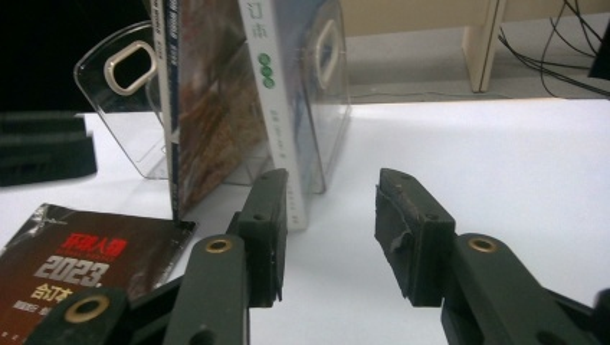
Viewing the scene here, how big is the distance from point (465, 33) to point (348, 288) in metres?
2.06

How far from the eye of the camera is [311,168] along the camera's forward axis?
27.2cm

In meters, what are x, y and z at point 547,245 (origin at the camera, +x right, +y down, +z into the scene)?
(0.180, 0.053, 0.230)

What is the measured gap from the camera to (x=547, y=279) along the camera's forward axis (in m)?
0.21

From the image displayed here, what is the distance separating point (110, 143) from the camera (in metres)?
0.47

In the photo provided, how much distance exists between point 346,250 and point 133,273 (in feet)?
0.63

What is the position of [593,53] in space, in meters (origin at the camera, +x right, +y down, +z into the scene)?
(1.477, -0.611, 1.594)

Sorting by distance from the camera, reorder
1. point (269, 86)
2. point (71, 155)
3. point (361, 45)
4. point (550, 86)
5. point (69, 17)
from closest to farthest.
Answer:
point (71, 155)
point (269, 86)
point (69, 17)
point (550, 86)
point (361, 45)

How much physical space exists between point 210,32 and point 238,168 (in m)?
0.17

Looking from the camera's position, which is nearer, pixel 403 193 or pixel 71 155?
pixel 403 193

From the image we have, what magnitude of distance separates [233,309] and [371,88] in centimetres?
181.8

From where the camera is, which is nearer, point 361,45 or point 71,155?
point 71,155

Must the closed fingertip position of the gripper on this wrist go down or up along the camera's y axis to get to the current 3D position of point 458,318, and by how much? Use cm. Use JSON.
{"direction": "down", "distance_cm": 2.5}

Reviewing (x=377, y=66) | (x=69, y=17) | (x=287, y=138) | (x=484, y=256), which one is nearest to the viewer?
(x=484, y=256)

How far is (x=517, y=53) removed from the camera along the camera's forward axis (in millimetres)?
1711

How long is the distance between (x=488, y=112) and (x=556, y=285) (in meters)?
0.21

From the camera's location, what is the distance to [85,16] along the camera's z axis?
1.28 meters

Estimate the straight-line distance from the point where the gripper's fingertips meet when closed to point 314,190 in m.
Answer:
0.18

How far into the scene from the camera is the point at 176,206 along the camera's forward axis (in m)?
0.29

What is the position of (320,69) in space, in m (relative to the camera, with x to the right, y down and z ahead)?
(0.013, -0.086, 0.259)

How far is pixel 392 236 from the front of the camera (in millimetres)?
87

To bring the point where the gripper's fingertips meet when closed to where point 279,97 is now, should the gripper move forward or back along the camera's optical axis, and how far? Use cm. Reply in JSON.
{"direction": "forward", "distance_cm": 7.6}

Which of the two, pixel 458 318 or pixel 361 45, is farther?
pixel 361 45

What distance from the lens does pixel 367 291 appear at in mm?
230

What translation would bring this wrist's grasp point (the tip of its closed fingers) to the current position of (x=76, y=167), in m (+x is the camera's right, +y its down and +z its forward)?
(-0.123, -0.009, 0.044)

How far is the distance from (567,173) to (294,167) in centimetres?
24.3

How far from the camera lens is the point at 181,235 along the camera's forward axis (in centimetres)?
30.2
